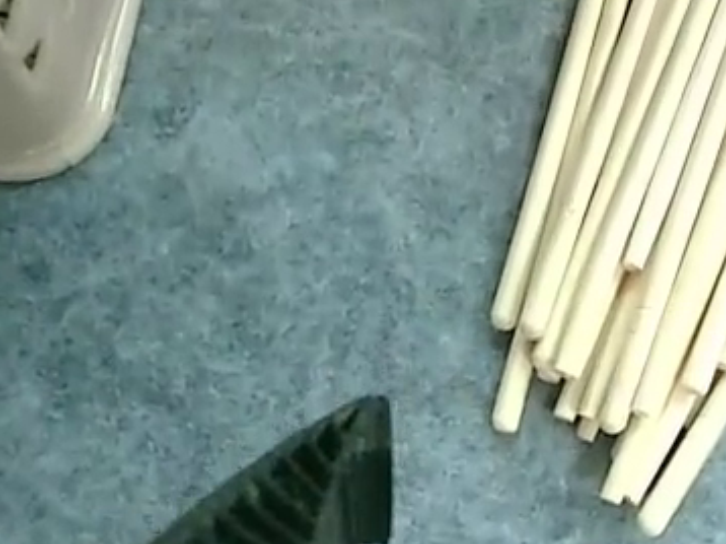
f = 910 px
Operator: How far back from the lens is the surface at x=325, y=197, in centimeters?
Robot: The camera is 19.6 cm from the surface at x=325, y=197.
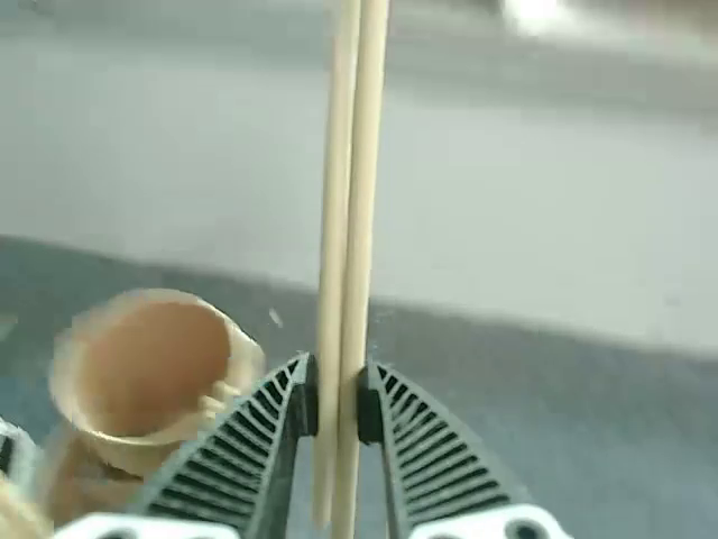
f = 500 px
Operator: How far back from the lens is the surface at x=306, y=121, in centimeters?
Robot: The camera is 41.2 cm from the surface at x=306, y=121.
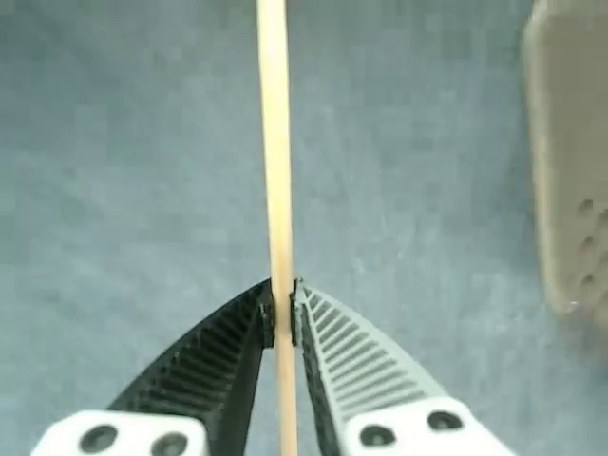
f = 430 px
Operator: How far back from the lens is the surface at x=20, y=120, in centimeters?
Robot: The camera is 22.8 cm from the surface at x=20, y=120.
